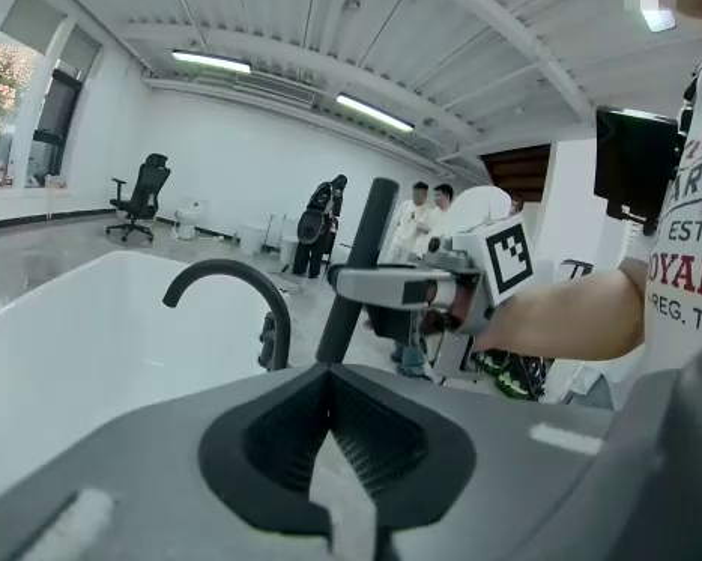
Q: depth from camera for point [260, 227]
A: Roughly 323.4 cm from the viewpoint.
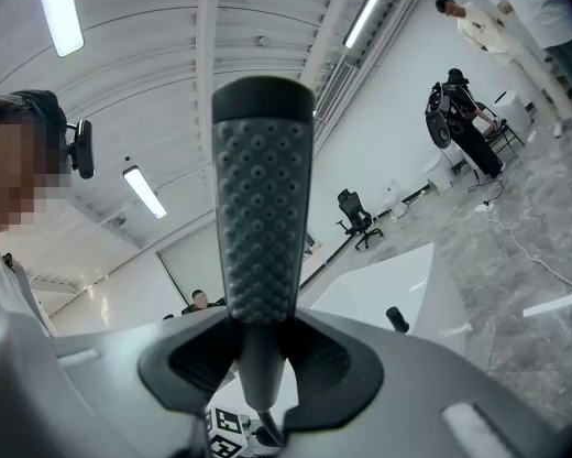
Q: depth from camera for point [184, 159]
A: Roughly 204.1 cm from the viewpoint.
